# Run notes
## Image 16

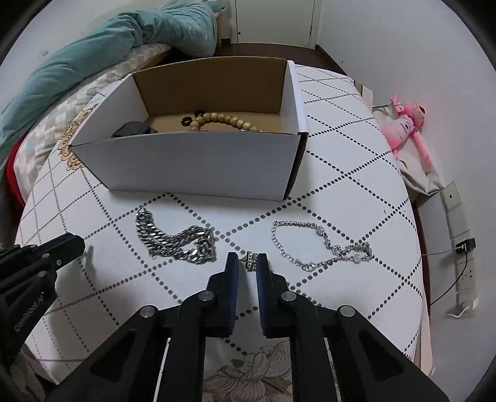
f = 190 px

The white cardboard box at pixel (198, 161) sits 11.2 cm from the camera.
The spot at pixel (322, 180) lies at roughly 15.8 cm from the camera.
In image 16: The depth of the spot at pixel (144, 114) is 19.2 cm.
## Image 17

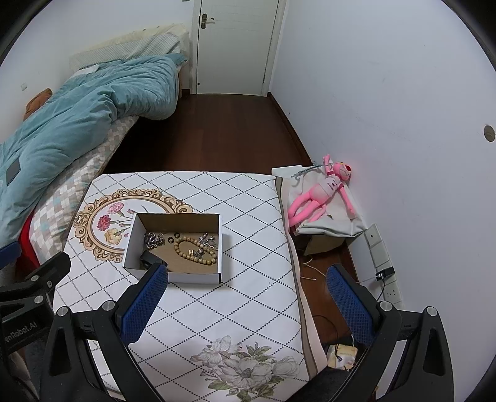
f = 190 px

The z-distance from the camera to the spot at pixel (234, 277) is 36.0 cm.
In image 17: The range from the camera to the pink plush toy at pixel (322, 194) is 81.8 cm.
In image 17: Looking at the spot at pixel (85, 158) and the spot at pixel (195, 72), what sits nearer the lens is the spot at pixel (85, 158).
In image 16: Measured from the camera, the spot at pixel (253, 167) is 11.5 cm away.
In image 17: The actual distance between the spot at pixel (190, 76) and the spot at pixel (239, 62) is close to 57.5 cm.
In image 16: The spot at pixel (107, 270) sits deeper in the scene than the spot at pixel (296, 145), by 3.1 cm.
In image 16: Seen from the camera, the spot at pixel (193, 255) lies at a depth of 13.1 cm.
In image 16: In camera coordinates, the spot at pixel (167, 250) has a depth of 13.3 cm.
